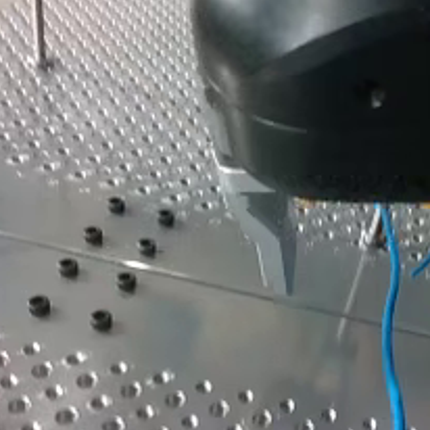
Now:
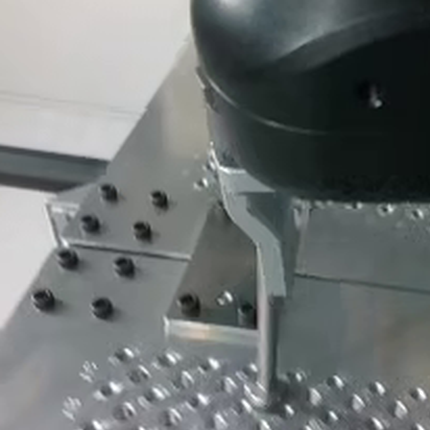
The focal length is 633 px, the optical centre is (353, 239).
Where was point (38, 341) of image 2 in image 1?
out of view
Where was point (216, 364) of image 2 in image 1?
out of view
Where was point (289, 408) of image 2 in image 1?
out of view
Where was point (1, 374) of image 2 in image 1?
out of view
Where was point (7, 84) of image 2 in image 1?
out of view
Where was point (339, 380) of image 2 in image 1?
out of view
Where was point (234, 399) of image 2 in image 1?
out of view
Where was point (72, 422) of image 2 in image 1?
out of view
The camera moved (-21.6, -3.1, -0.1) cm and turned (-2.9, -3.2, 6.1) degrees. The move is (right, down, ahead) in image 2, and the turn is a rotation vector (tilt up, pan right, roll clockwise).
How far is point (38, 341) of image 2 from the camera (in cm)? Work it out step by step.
Match in image 1: out of view, so can't triangulate
Estimated depth: about 30.7 cm
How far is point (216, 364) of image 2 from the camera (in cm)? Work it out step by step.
Match in image 1: out of view, so can't triangulate
Estimated depth: about 30.8 cm
